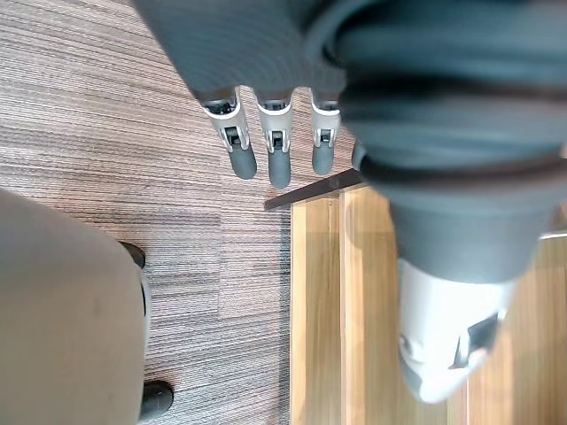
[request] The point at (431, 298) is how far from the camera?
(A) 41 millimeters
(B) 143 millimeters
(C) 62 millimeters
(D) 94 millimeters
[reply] (C)
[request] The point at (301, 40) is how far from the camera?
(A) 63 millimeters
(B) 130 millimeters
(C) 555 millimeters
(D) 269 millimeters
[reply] (A)
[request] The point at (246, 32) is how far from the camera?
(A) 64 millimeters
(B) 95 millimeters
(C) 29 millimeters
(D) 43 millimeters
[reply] (A)
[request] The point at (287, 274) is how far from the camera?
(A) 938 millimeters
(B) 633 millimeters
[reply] (B)
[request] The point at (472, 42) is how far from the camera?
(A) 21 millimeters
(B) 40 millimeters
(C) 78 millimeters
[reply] (B)
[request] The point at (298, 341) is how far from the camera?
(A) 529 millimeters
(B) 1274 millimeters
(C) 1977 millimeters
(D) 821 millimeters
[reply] (A)
